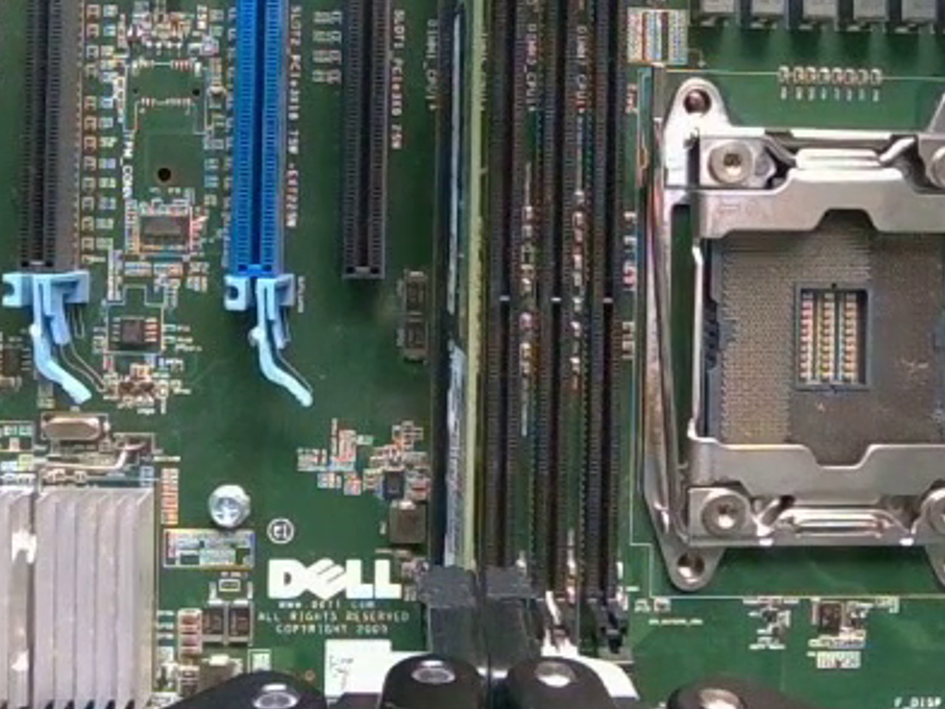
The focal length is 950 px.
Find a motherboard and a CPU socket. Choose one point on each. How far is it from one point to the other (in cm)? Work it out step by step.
Motherboard: pixel (304, 130), depth ≈ 19.2 cm
CPU socket: pixel (833, 347), depth ≈ 19.4 cm
Difference across the image ≈ 11.7 cm
Depth difference = 19.4 − 19.2 = 0.2 cm
Straight-line distance = √(difference across the image² + depth difference²) = √(11.7² + 0.2²) = 11.7 cm
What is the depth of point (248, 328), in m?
0.191
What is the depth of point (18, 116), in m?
0.189
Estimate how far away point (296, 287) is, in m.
0.191
